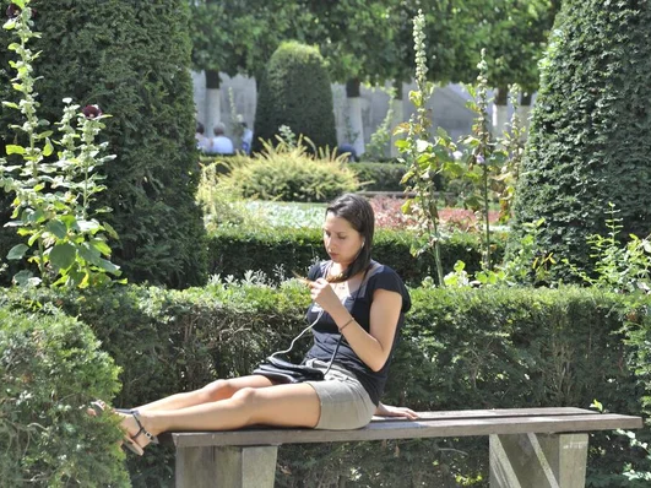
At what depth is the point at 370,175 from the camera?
103ft

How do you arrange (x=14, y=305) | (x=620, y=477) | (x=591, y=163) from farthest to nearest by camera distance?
1. (x=591, y=163)
2. (x=620, y=477)
3. (x=14, y=305)

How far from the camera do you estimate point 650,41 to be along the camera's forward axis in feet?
32.0

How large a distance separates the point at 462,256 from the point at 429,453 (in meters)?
6.04

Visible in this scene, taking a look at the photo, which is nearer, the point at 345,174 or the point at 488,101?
the point at 488,101

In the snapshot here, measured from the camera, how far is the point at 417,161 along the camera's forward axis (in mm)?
10950

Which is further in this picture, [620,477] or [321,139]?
[321,139]

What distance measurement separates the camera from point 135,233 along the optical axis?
27.5 feet

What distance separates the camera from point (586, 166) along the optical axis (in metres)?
9.84

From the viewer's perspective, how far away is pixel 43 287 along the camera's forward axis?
7284 millimetres

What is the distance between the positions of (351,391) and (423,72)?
13.7 ft

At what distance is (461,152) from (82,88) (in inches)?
162

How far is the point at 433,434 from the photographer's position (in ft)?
22.4

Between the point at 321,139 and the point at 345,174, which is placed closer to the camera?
the point at 345,174

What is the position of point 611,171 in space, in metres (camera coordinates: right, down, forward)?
(1.46, -0.37, 9.77)

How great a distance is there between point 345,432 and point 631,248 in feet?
9.48

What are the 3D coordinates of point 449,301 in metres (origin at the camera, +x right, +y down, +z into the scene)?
(0.52, 0.24, 7.94)

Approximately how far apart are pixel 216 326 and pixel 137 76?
60.3 inches

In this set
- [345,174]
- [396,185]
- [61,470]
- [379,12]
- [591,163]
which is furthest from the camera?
[379,12]

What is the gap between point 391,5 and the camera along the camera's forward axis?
43.0 metres

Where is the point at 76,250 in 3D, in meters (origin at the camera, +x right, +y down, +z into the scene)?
(-0.95, 0.03, 7.25)

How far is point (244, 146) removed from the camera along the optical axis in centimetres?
3998

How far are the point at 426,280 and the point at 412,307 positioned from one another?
2.36 m
